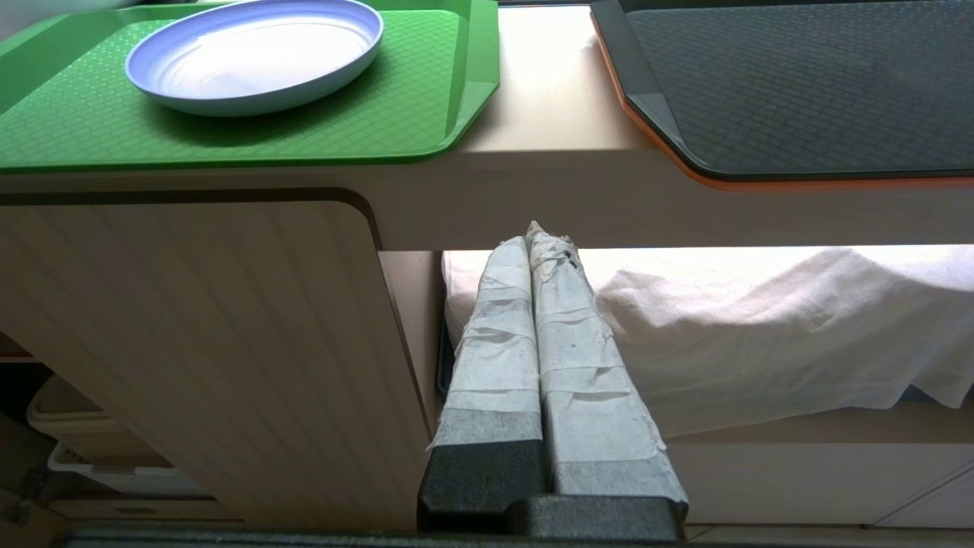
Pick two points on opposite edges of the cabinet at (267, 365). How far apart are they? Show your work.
Actual span ≈ 39.4 cm
Edges: (48, 365), (409, 365)
Span in pixels = 409 - 48 = 361 px
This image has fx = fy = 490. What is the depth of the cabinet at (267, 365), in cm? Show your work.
Depth = focal length * actual span / span in pixels = 490 * 39.4 / 361 = 53.5 cm
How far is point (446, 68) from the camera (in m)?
0.407
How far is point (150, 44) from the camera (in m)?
0.393
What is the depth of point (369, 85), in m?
0.387
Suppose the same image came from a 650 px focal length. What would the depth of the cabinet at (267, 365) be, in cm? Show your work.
Depth = focal length * actual span / span in pixels = 650 * 39.4 / 361 = 70.9 cm
